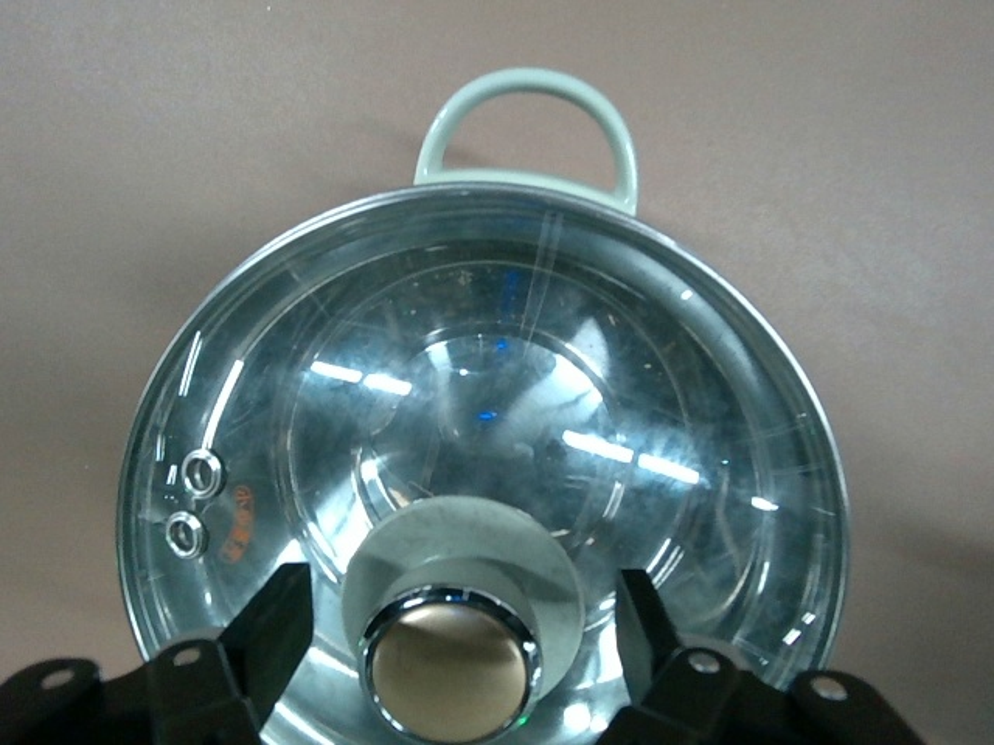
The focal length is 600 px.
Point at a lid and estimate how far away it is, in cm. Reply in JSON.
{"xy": [668, 422], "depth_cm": 20.9}
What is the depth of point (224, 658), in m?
0.11
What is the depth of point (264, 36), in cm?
29.6
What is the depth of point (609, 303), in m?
0.20
